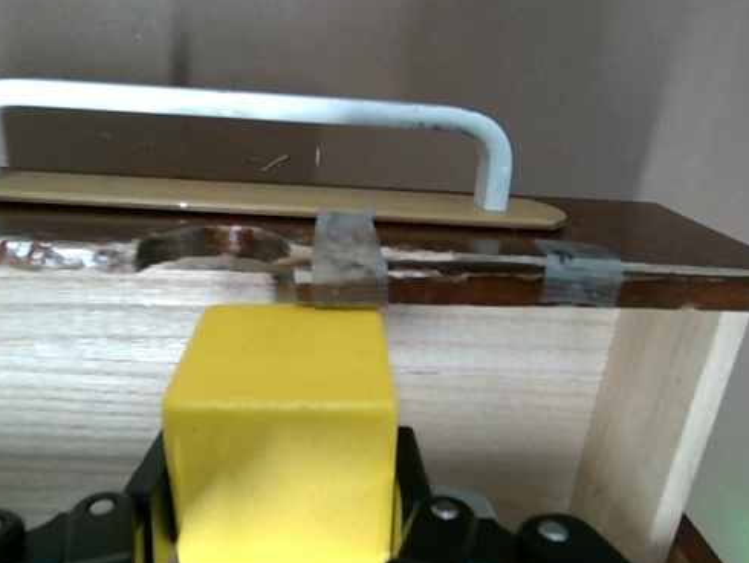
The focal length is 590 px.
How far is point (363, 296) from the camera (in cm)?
15.6
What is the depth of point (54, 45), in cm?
30.5
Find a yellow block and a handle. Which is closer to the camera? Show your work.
Yellow block: pixel (278, 441), depth ≈ 13.1 cm
Handle: pixel (230, 109), depth ≈ 17.7 cm
Compare the depths: 13.1 < 17.7
Closer to the camera: yellow block
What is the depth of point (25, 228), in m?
0.15
